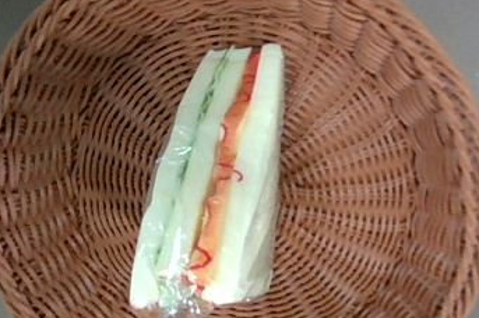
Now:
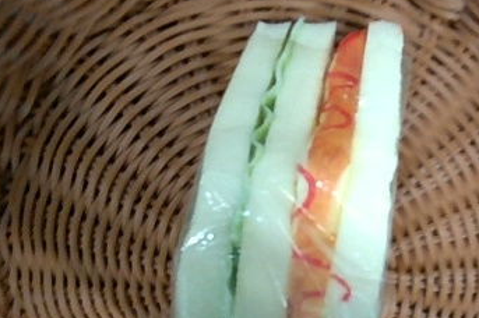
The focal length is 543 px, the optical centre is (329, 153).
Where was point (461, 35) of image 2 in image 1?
[333, 42]
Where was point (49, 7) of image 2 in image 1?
[94, 44]
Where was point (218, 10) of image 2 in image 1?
[189, 38]
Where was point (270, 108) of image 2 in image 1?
[210, 95]
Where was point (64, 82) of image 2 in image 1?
[105, 86]
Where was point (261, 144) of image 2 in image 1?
[204, 113]
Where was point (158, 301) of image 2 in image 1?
hidden
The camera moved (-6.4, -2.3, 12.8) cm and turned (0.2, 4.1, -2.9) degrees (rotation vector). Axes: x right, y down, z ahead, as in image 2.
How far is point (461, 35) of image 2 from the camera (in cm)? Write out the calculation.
In image 1: (333, 42)
Lens distortion: small
With the camera's turn undone = (333, 42) rotated by (-0.2, -4.1, 2.9) degrees = (300, 43)
Parallax in x = 300 − 461 = -161 px
Pixels from centre = 300 − 329 = -29 px
Depth = (focal length × move right − pixels from centre × move ahead) / parallax = (543 × (-6.4) − (-29) × 12.8) / (-161) = (-3475.2 − (-371.2)) / (-161) = -3104 / (-161) = 19.3 cm
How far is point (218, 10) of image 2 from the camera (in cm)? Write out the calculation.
In image 1: (189, 38)
Lens distortion: small
With the camera's turn undone = (189, 38) rotated by (-0.2, -4.1, 2.9) degrees = (153, 30)
Parallax in x = 153 − 218 = -65 px
Pixels from centre = 153 − 329 = -176 px
Depth = (focal length × move right − pixels from centre × move ahead) / parallax = (543 × (-6.4) − (-176) × 12.8) / (-65) = (-3475.2 − (-2252.8)) / (-65) = -1222.4 / (-65) = 18.8 cm
